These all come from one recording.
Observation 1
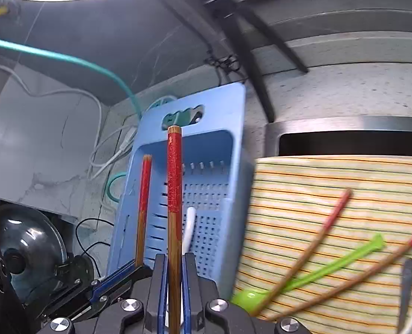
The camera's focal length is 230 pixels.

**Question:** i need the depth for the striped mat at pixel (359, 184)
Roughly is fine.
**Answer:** approximately 189 millimeters

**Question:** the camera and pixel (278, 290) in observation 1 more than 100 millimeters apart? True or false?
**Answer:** true

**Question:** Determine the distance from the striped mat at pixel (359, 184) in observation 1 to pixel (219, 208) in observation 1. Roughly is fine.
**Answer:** approximately 181 millimeters

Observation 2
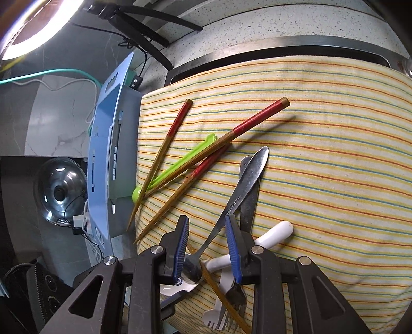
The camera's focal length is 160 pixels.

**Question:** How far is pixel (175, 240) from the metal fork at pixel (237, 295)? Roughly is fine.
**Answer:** approximately 96 millimeters

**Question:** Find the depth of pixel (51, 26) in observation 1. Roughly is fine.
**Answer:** approximately 272 millimeters

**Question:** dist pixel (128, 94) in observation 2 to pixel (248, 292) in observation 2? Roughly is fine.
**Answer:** approximately 298 millimeters

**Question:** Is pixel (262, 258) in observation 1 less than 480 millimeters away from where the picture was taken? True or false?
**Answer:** true

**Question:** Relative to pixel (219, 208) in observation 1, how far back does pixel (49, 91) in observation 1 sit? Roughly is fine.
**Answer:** approximately 110 millimeters

